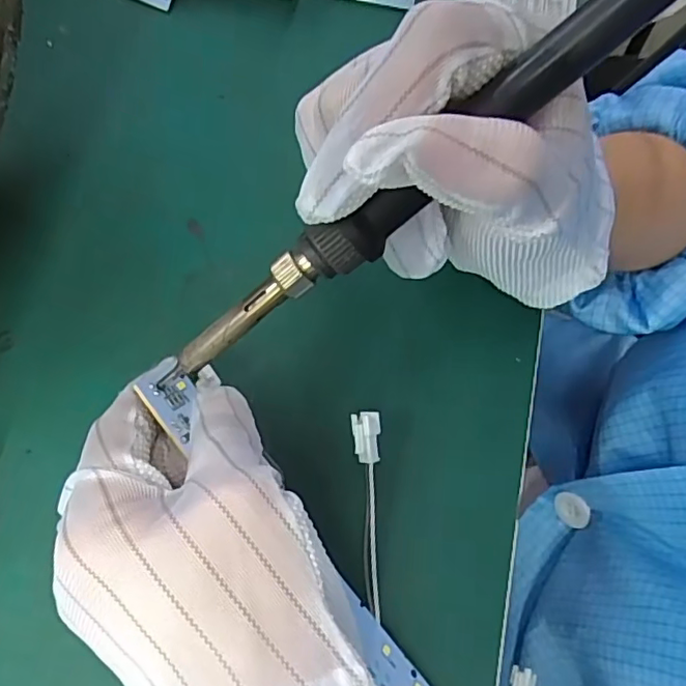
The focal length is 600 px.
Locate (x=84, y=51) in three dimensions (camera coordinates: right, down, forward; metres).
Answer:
(-0.129, -0.145, 0.293)

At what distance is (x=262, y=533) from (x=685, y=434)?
18.6 cm

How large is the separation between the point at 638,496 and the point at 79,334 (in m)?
0.249

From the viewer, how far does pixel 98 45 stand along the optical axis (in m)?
0.294

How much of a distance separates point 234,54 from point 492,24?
17.5 centimetres

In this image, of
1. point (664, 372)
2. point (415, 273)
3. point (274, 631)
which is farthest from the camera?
point (664, 372)

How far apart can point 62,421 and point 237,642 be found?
0.136 m

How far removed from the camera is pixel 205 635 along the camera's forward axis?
0.136 metres

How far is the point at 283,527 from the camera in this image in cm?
15.2

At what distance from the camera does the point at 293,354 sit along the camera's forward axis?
0.243 meters

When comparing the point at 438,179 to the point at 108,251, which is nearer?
the point at 438,179

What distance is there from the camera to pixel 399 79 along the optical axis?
5.91 inches

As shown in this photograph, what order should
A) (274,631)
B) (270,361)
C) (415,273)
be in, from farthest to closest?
1. (270,361)
2. (415,273)
3. (274,631)

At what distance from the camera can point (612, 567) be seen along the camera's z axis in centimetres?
27.9

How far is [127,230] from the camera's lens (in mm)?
263

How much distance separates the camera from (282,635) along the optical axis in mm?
138

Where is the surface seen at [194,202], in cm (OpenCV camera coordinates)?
(-6.9, -6.4, 27.2)

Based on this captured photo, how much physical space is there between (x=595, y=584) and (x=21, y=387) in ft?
0.875

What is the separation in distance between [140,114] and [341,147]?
0.566 ft

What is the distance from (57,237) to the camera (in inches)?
10.15

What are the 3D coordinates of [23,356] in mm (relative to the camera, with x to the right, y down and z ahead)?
(-133, 6, 237)

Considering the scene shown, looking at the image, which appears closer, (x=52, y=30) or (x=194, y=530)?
(x=194, y=530)

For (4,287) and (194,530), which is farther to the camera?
(4,287)
